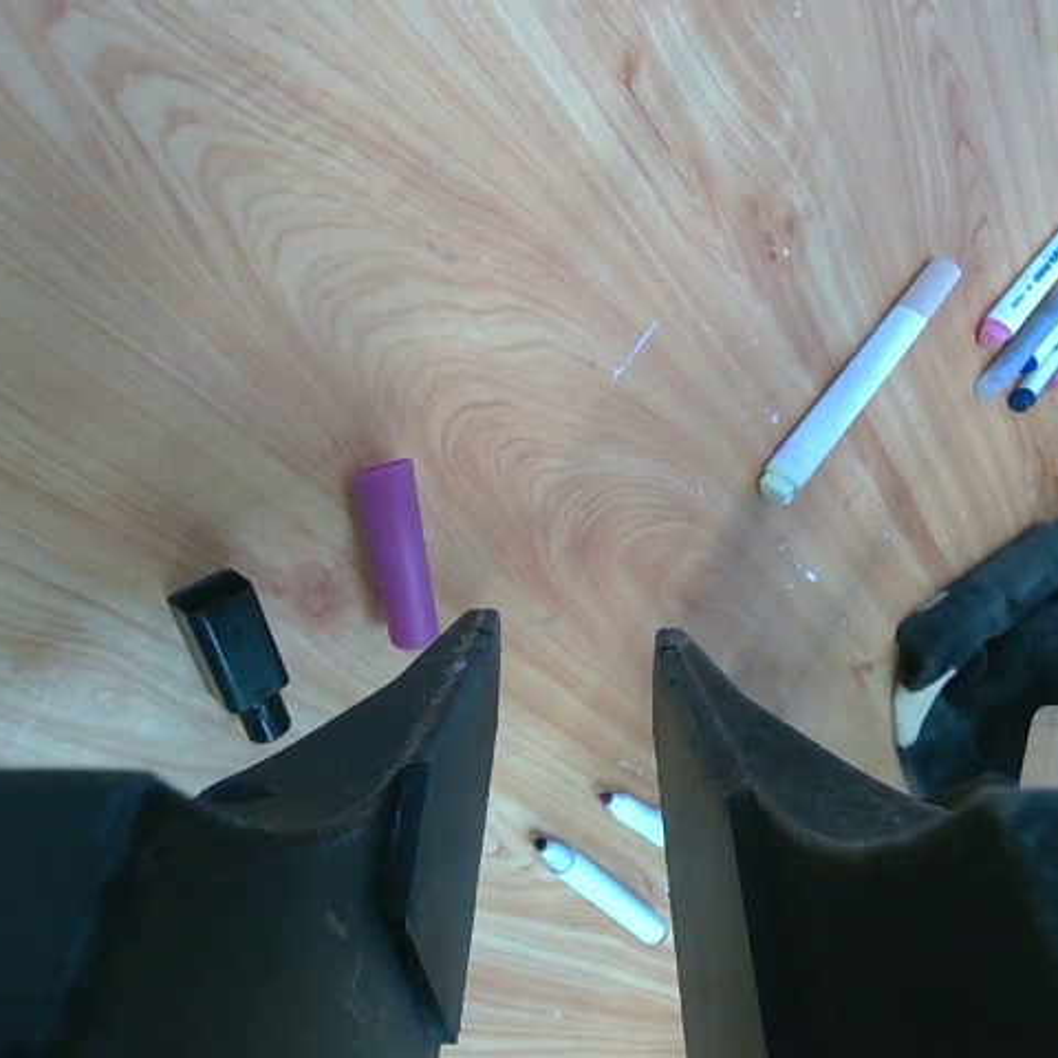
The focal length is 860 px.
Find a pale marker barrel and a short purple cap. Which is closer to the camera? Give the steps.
Pale marker barrel: pixel (865, 373), depth ≈ 29.3 cm
Short purple cap: pixel (384, 486), depth ≈ 17.6 cm
Compare the depths: 17.6 < 29.3
Answer: short purple cap
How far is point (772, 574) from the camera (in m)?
0.300
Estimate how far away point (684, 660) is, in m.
0.123
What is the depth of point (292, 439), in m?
0.168
